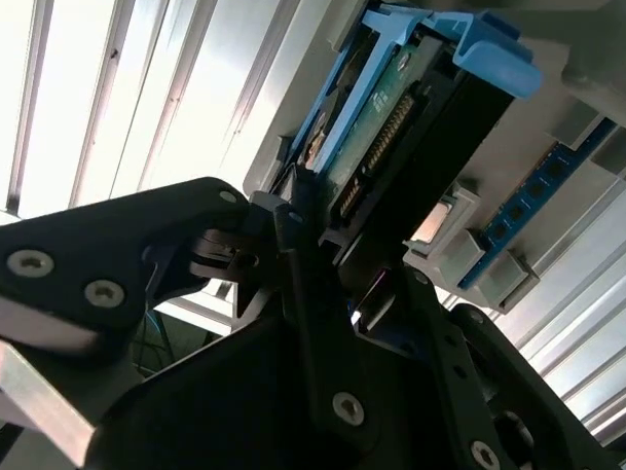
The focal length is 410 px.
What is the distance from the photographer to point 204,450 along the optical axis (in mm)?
57

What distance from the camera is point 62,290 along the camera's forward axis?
0.208 ft

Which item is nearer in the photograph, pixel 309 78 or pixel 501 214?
pixel 309 78

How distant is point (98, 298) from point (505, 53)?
89mm

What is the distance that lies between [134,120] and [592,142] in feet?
0.877

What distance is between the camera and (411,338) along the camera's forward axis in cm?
10.0

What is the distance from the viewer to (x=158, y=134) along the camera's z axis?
0.844ft

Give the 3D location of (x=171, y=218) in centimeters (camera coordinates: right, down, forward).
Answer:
(-3.1, -0.4, 9.0)

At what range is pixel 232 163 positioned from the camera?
10.45 inches

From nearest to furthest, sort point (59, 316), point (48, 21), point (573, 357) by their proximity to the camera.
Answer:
1. point (59, 316)
2. point (48, 21)
3. point (573, 357)

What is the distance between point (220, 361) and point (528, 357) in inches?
13.86

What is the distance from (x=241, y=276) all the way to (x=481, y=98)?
3.02 inches

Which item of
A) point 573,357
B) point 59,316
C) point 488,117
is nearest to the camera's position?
point 59,316

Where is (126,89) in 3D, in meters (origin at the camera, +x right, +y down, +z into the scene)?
(-0.113, -0.088, 0.244)

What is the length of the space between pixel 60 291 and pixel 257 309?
4.9cm

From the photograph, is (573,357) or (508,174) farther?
(573,357)

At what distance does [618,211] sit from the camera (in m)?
0.277

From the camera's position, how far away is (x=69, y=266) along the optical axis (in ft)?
0.222

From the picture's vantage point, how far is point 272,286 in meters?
0.101

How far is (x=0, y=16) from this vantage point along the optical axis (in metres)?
0.224

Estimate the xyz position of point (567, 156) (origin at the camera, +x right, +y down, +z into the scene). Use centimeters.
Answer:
(14.6, -4.5, 23.4)

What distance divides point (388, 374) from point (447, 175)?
0.048m

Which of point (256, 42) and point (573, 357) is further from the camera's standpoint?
point (573, 357)
